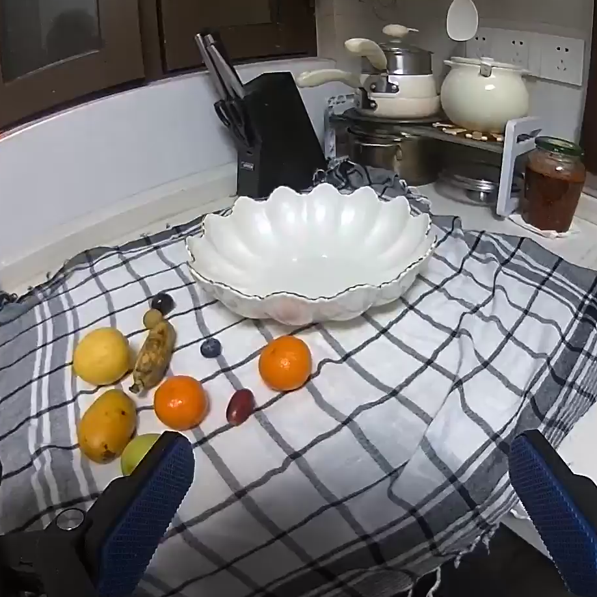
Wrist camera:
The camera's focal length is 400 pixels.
Prompt: Which side of the frame, right or left, holds the lemon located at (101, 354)?
A) right B) left
Response: B

Prompt: If the gripper drifted off the orange located at (285, 363) and ended up over the lemon, which way did it drift, left or right?
A) right B) left
Response: B

